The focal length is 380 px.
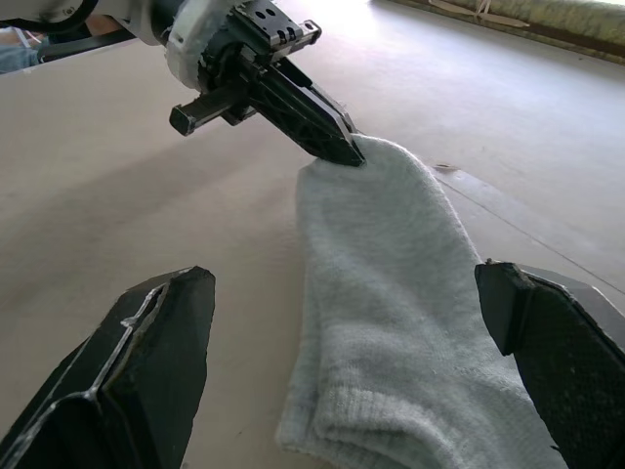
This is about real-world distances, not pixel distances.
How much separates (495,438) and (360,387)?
1.77 inches

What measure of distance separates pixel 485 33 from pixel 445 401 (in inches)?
16.03

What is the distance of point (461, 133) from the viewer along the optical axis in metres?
0.271

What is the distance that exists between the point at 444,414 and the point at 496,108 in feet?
0.807

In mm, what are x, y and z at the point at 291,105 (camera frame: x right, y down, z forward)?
(-11, -68, 203)

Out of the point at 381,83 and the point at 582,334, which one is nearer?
the point at 582,334

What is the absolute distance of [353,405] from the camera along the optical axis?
128 mm

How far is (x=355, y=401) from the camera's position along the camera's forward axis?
0.424 feet

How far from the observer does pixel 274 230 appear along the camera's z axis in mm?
225

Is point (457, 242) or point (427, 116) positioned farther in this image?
point (427, 116)

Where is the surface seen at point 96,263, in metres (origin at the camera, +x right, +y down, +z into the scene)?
(-0.122, 0.017, 0.214)

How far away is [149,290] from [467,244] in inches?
5.33

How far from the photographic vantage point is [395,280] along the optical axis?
0.559 feet

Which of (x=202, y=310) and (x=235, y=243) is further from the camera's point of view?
(x=235, y=243)

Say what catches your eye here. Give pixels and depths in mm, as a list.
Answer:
- socks [391, 283]: 169 mm

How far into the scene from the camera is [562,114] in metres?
0.277

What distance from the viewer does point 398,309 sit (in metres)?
0.159

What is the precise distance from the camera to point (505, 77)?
32.8cm
